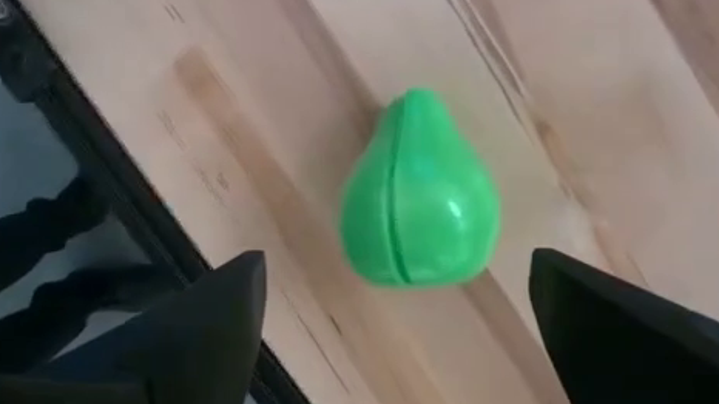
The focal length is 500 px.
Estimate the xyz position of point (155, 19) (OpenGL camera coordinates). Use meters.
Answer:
(-0.075, 0.067, -0.179)

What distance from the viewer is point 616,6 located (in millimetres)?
154

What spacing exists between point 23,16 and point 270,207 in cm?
11.9

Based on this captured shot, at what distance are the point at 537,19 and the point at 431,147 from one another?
6.2 cm

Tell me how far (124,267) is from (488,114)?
156 mm

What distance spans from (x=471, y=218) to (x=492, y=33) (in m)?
0.068

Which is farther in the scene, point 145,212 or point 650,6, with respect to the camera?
point 145,212

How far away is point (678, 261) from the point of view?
0.171m

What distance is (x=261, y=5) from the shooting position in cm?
17.3

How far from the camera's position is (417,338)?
0.196m

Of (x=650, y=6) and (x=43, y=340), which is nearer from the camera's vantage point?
(x=650, y=6)

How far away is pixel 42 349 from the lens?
0.741 ft

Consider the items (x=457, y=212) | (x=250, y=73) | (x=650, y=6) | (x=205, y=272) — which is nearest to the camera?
(x=457, y=212)

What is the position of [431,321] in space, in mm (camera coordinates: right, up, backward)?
(27, -45, -193)

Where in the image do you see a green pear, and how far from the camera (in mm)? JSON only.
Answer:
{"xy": [420, 195], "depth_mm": 131}

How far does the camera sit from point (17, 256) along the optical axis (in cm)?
21.5

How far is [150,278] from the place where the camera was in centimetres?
20.5

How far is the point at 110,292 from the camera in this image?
0.691 feet
